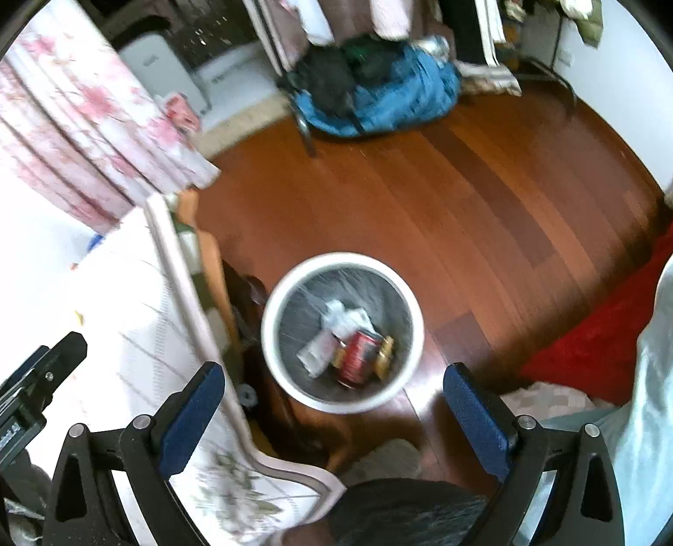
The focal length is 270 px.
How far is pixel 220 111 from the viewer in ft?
4.112

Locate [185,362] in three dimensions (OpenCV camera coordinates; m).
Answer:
(-0.188, 0.110, 0.284)

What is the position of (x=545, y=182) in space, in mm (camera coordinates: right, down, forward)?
(712, -323, 675)

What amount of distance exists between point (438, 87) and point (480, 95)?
1.283 ft

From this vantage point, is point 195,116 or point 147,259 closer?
point 147,259

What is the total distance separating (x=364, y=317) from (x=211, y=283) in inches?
12.95

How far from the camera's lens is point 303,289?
45.3 cm

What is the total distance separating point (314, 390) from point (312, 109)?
0.815m

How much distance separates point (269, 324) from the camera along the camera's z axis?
41.1 centimetres

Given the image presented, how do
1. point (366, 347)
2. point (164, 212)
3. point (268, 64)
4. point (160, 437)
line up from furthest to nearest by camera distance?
1. point (268, 64)
2. point (366, 347)
3. point (164, 212)
4. point (160, 437)

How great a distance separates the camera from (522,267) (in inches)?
23.83

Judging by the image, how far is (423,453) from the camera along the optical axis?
502 millimetres

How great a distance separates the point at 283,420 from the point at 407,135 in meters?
0.969

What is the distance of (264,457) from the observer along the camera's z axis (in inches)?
12.64

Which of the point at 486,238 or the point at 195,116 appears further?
the point at 195,116

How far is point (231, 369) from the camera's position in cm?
43.3

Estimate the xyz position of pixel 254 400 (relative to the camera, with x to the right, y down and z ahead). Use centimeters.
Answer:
(-18.5, 28.9, 54.3)

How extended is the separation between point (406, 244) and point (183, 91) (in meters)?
1.473

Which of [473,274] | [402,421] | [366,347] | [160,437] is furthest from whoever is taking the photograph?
[473,274]

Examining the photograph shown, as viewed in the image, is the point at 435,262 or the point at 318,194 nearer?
the point at 435,262

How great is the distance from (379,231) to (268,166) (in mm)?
506

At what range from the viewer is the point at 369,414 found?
1.854 feet

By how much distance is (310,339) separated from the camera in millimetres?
535
